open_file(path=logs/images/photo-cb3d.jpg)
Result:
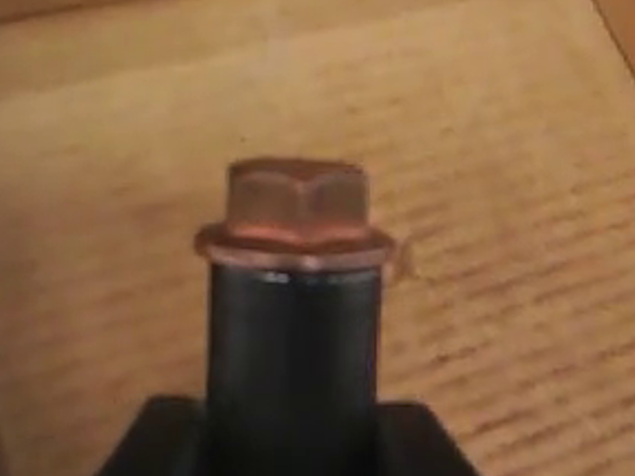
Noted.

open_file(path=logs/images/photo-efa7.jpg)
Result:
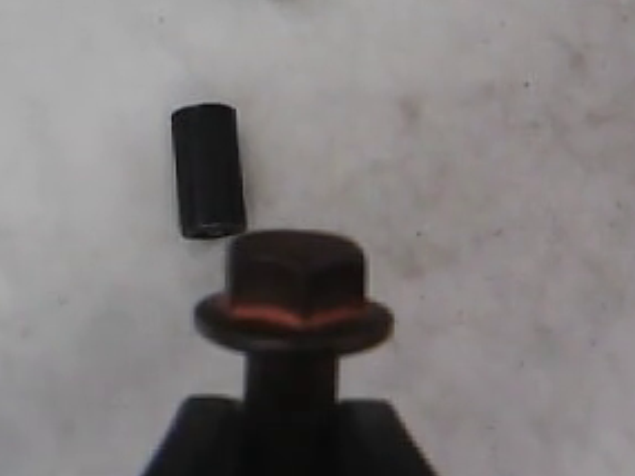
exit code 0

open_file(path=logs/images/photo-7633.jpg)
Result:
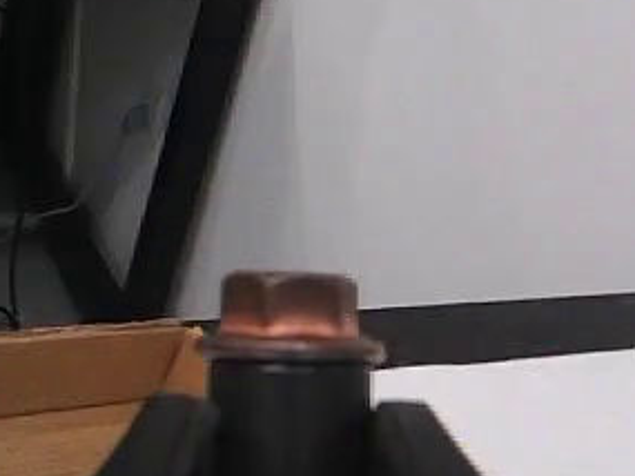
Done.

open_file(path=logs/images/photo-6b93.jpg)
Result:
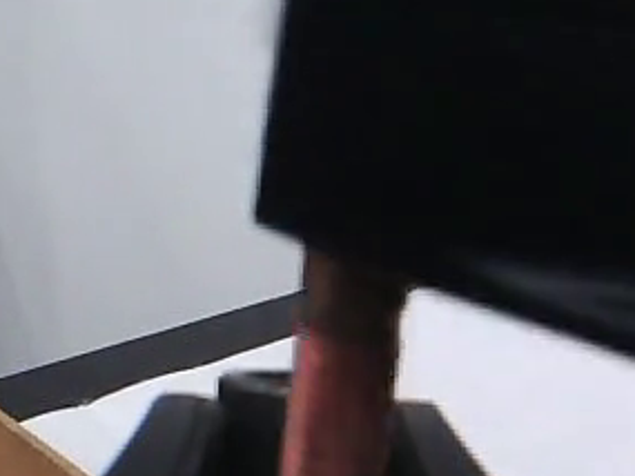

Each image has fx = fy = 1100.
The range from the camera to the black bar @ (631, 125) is 8 cm.
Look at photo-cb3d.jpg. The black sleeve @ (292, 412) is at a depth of 11 cm.
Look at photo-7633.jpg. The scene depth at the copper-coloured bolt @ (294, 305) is 11 cm.
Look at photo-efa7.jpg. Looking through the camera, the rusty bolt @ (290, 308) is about 11 cm away.
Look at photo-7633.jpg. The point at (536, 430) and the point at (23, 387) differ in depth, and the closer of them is the point at (23, 387).
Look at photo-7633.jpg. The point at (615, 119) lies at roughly 89 cm from the camera.
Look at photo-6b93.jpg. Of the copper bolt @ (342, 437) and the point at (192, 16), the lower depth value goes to the copper bolt @ (342, 437).
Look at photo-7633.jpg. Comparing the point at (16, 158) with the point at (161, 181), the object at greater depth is the point at (16, 158).
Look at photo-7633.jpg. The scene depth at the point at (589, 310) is 67 cm.
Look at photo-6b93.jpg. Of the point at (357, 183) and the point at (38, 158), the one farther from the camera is the point at (38, 158).
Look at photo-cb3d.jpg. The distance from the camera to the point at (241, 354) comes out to 11 cm.
